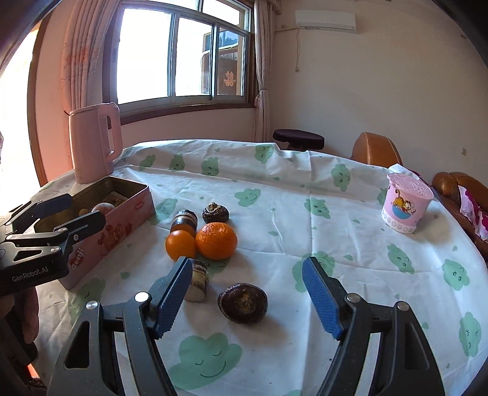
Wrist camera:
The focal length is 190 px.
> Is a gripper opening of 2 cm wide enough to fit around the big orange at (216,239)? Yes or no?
no
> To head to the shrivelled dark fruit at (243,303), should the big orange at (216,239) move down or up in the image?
down
